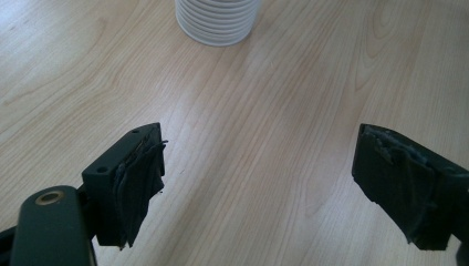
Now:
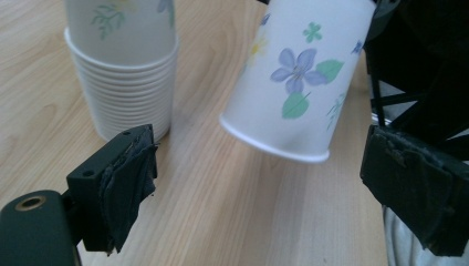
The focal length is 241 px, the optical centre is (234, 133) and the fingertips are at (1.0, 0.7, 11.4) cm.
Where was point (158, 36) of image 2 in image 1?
out of view
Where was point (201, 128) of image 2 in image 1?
[284, 35]
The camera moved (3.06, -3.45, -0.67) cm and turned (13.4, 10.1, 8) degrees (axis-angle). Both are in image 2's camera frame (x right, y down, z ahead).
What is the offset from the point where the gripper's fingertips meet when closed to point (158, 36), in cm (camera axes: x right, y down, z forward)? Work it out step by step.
In image 1: out of view, so can't triangulate
Depth ≈ 15.0 cm
Right of the camera = (x − centre x) × depth ÷ focal length = (158 − 234) × 15.0 ÷ 241 = -4.7 cm
Down from the camera = (y − centre y) × depth ÷ focal length = (36 − 133) × 15.0 ÷ 241 = -6.0 cm
From the fingertips = (right, down, depth) − fingertips = (-4.7, -6.0, 15.0) − (1.0, 0.7, 11.4) = (-5.7, -6.7, 3.6) cm
Between the fingers? no
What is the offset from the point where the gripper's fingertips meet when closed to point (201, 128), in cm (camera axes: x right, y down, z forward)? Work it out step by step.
In image 1: (284, 35)
Lens distortion: small
Without the rotation = (284, 35) rotated by (-13.4, -10.1, -8) degrees = (230, 94)
Disparity in y = 94 − 128 = -34 px
Pixels from centre = 94 − 133 = -39 px
Depth = (focal length × move down − pixels from centre × move ahead) ÷ disparity = (241 × (-3.45) − (-39) × (-0.67)) ÷ (-34) = (-831.45 − 26.13) ÷ (-34) = -857.58 ÷ (-34) = 25.2 cm
Right of the camera = (x − centre x) × depth ÷ focal length = (201 − 234) × 25.2 ÷ 241 = -3.5 cm
Down from the camera = (y − centre y) × depth ÷ focal length = (128 − 133) × 25.2 ÷ 241 = -0.5 cm
From the fingertips = (right, down, depth) − fingertips = (-3.5, -0.5, 25.2) − (1.0, 0.7, 11.4) = (-4.5, -1.2, 13.8) cm
Between the fingers? no
